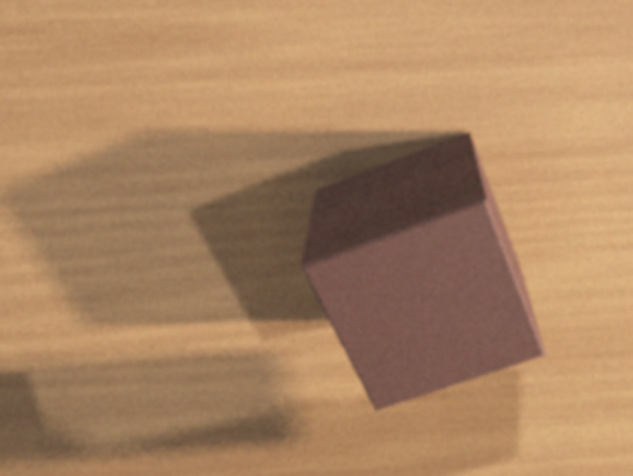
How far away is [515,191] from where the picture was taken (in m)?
0.144

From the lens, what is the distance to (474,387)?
163 mm

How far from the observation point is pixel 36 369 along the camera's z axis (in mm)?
169

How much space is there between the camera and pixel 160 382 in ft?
0.552

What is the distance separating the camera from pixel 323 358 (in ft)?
0.534
